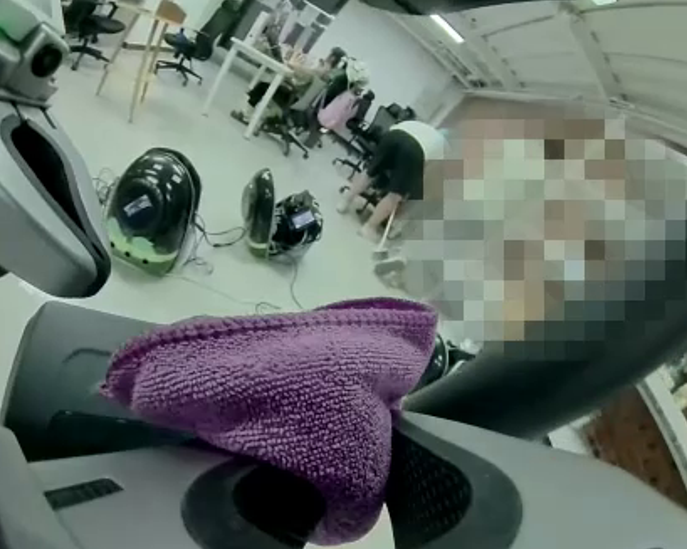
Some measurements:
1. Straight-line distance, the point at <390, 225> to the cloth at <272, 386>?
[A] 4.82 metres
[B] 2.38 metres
B
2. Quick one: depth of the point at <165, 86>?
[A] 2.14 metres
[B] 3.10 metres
A
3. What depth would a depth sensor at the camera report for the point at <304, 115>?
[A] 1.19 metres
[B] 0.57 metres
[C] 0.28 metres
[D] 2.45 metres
D
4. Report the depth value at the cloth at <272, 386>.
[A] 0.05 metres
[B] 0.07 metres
B
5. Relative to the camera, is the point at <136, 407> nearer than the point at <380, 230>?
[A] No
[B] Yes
B
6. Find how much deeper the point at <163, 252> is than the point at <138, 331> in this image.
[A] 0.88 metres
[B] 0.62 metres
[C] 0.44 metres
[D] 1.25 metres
B
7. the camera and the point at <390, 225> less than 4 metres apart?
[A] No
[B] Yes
B
